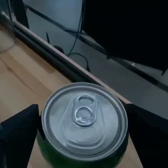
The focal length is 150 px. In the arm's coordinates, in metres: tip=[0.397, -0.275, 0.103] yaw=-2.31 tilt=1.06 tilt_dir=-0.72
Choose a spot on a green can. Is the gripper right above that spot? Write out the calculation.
Green can: at (84, 123)
Going straight down, the gripper lands at: (79, 109)
Error right in the picture ≈ 0.001 m
Error up in the picture ≈ -0.017 m
Picture right, in the arm's axes = (cos(yaw), sin(yaw)) = (cos(-2.31), sin(-2.31)) = (-0.674, -0.739)
Picture up, in the arm's axes = (-sin(yaw), cos(yaw)) = (0.739, -0.674)
Move = error right × picture right + error up × picture up = 0.001 × (-0.674, -0.739) + (-0.017) × (0.739, -0.674) = (-0.013, 0.011) m
New position = tip + move = (0.397, -0.275) + (-0.013, 0.011) = (0.384, -0.264) m
Length of the move = √((-0.013)² + 0.011²) = 0.017 m
Lined up (within 0.02 m)? 0.017 < 0.02, so yes
